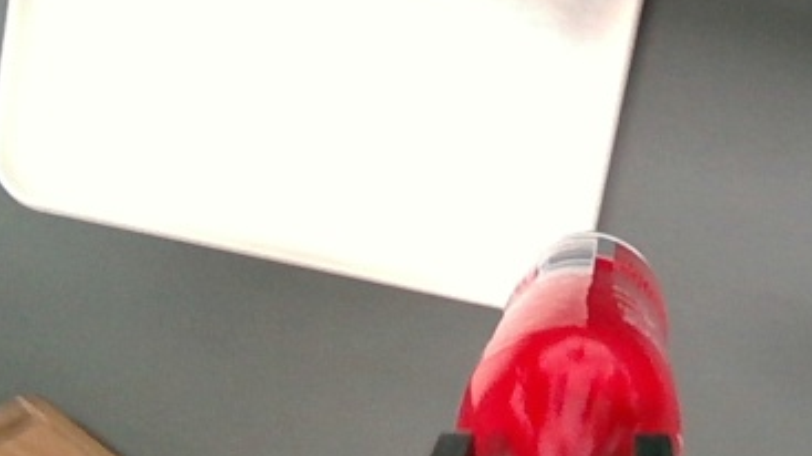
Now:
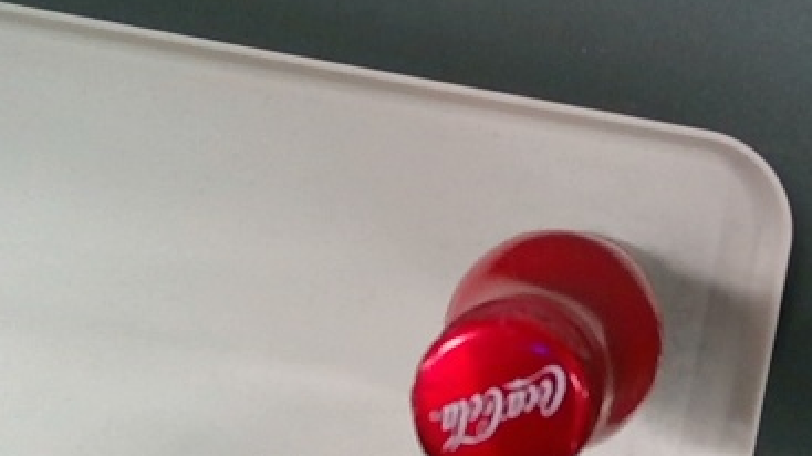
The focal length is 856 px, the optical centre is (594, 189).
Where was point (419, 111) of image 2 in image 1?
out of view
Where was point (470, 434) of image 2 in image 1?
moved
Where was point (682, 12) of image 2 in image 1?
out of view
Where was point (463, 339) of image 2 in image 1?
moved
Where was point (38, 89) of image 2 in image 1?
out of view
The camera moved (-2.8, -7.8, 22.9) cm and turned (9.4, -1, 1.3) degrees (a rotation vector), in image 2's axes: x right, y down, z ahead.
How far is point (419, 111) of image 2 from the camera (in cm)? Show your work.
Match in image 1: out of view, so can't triangulate
Estimated depth ≈ 31.1 cm
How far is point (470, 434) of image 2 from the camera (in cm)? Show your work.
Match in image 1: it moved, so can't triangulate
Estimated depth ≈ 12.3 cm
